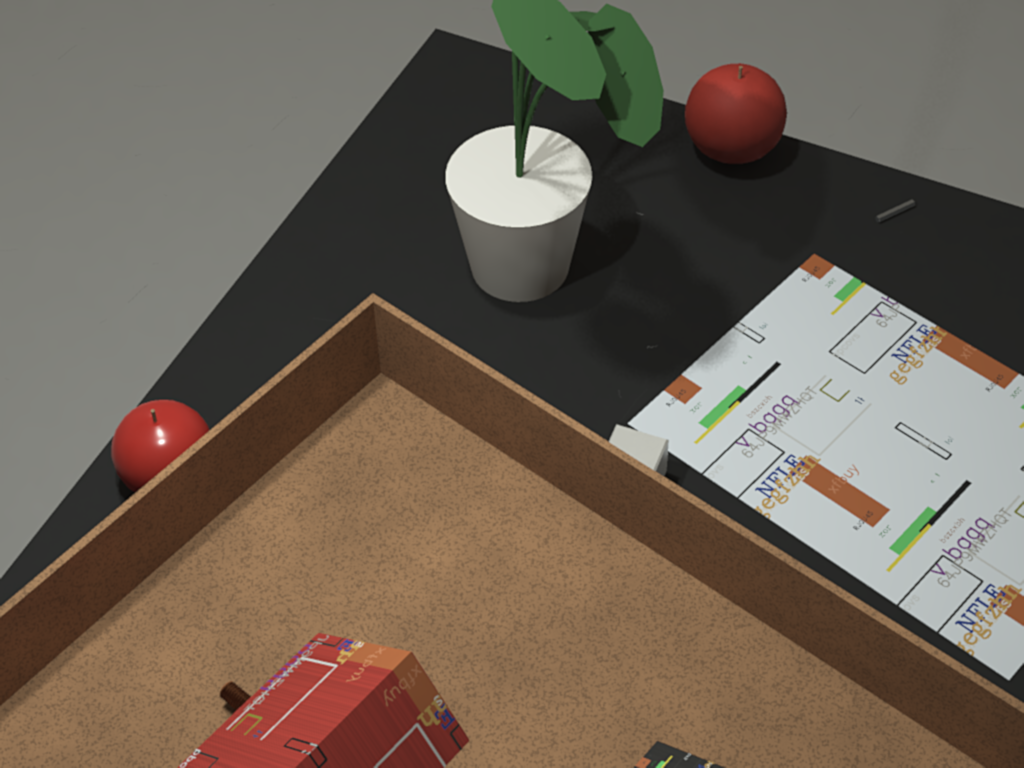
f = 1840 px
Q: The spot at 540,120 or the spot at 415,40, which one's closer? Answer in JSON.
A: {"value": "spot at 540,120"}
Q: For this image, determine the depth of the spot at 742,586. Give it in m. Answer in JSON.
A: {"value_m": 1.12}
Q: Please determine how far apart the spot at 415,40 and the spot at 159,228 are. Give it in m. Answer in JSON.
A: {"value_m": 0.49}
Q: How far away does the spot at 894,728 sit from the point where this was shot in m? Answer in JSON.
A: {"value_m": 1.08}
